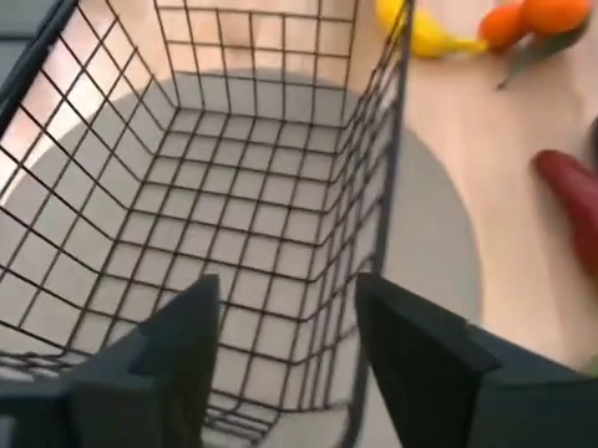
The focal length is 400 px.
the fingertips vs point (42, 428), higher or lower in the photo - higher
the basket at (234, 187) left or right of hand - left
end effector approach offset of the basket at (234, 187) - 22.4 cm
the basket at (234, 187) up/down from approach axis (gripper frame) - 3.3 cm down
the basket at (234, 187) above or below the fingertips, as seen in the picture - above
